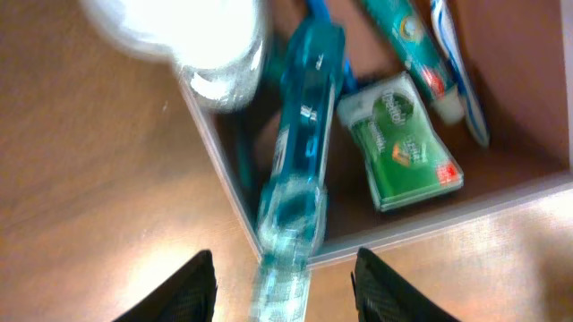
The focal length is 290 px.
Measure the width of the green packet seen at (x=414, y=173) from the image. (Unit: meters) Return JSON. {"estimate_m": 0.052}
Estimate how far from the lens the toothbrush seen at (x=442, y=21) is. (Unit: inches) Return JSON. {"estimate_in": 8.4}
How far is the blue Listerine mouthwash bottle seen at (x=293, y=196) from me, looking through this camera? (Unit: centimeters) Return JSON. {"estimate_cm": 14.5}
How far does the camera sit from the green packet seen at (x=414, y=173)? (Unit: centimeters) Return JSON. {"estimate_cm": 19.3}
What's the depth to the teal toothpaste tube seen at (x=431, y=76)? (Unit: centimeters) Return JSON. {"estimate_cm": 22.0}
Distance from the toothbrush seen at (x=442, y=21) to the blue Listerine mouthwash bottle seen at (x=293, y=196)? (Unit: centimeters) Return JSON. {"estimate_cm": 17.9}
